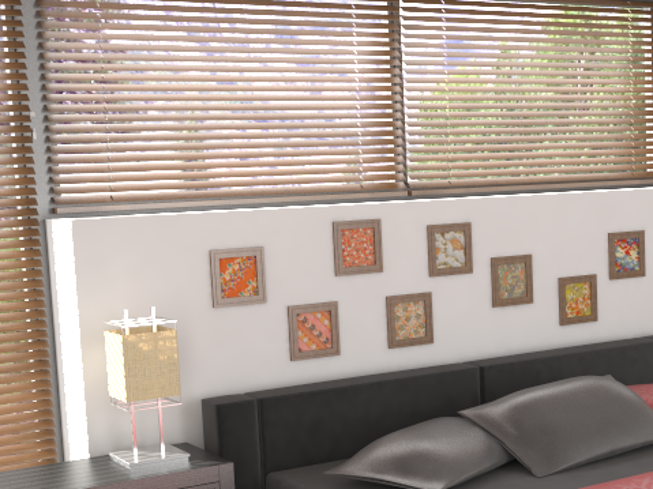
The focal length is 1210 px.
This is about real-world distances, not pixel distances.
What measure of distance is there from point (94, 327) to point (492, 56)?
2.09 m

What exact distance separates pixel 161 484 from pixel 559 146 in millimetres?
2485

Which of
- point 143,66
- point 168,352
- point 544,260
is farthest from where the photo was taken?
point 544,260

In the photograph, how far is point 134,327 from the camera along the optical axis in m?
3.99

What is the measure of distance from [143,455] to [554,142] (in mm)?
2433

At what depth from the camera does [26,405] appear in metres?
4.24

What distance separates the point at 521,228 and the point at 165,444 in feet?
5.63

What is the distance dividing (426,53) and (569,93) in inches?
31.6

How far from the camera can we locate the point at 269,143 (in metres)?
4.64

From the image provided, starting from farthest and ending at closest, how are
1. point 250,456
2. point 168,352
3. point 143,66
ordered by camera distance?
point 143,66 → point 250,456 → point 168,352

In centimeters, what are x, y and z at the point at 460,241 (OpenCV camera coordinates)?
(52, -1, 471)

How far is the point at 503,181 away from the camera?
202 inches

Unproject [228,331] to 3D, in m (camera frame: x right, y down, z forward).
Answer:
(-0.34, 0.31, 4.27)

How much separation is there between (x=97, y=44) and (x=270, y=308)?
1095 mm

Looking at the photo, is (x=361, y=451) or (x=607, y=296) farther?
(x=607, y=296)

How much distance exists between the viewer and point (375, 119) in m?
4.92

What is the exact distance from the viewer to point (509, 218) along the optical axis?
15.8 ft

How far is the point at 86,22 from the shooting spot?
4.33m

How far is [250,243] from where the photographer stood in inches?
169

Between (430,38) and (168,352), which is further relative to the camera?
(430,38)

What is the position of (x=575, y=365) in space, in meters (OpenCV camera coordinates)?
(1.00, 0.48, 4.76)

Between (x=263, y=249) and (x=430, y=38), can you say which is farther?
(x=430, y=38)

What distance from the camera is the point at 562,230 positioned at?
495cm
